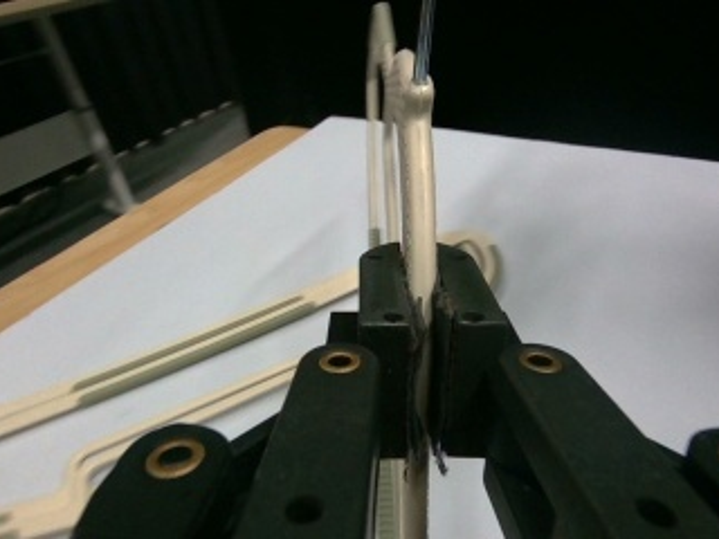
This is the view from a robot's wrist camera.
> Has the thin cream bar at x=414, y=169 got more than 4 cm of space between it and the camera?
Yep
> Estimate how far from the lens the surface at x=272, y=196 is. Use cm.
46.7 cm
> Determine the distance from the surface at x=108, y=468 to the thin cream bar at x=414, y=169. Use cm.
24.9 cm
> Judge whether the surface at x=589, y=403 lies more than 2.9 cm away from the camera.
Yep
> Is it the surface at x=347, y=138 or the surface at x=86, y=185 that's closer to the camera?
The surface at x=347, y=138
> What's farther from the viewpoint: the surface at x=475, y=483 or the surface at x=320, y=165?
The surface at x=320, y=165
